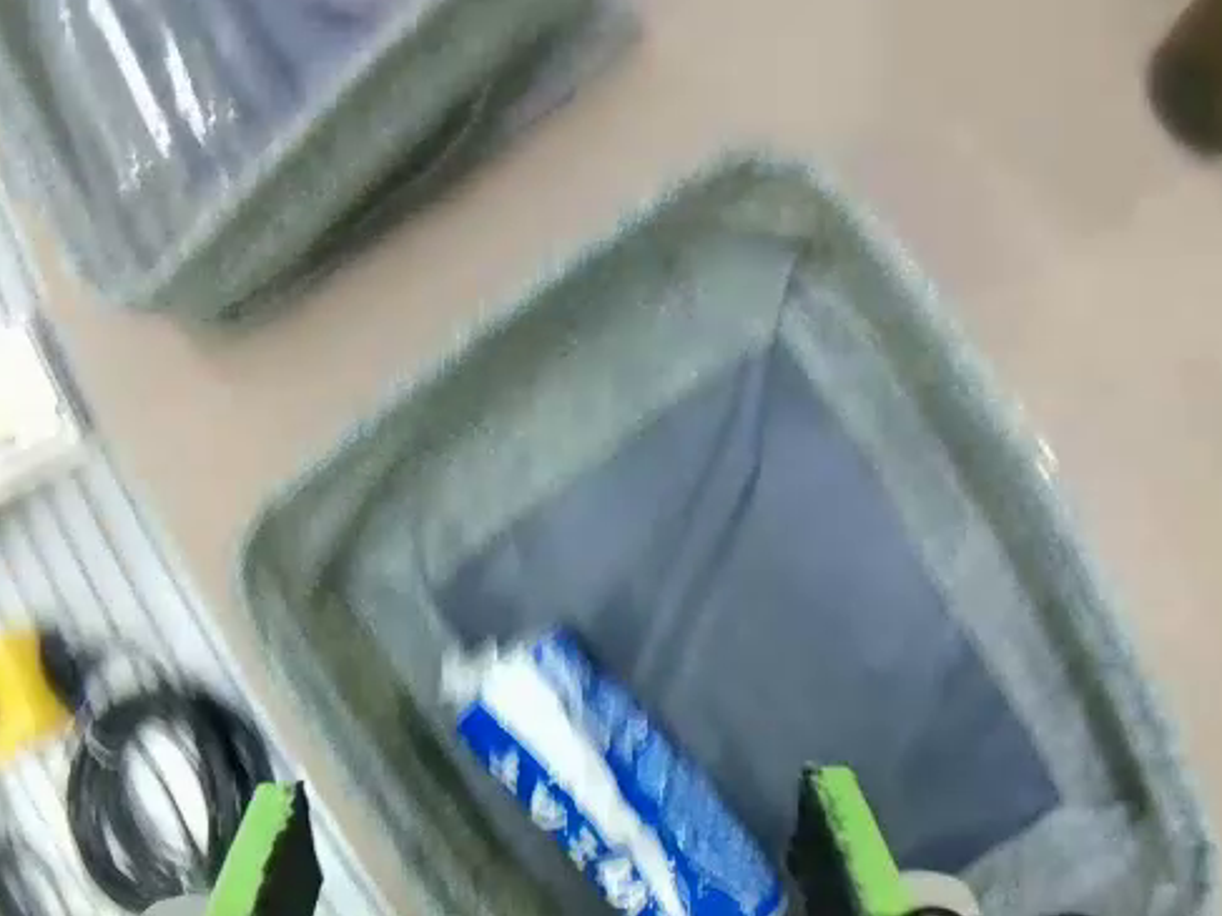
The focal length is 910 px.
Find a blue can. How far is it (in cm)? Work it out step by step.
Pixel: (563, 734)
Edge pixels: (561, 844), (673, 748)
Size in the image = sqrt((673 - 561)**2 + (844 - 748)**2) = 148 px
Real size ~ 4.9 cm
Depth = focal length * real size / size in the image = 910 * 4.9 / 148 = 30.1 cm
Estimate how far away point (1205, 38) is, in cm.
22.0
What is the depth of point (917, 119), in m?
0.297
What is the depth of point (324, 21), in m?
0.345
